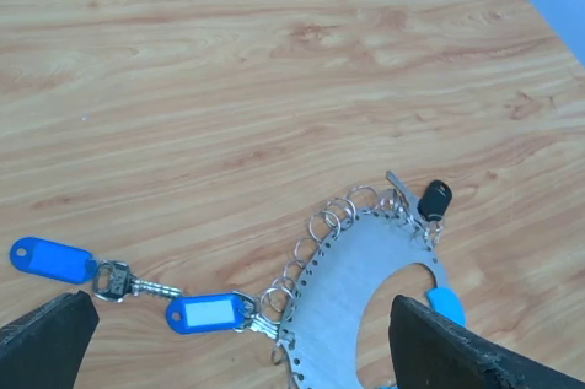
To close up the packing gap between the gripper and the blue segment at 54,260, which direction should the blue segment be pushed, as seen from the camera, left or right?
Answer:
right
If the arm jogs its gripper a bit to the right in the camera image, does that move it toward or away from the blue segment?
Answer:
away from
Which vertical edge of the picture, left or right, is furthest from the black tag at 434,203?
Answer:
left
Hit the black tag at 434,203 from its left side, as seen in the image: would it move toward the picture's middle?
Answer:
no
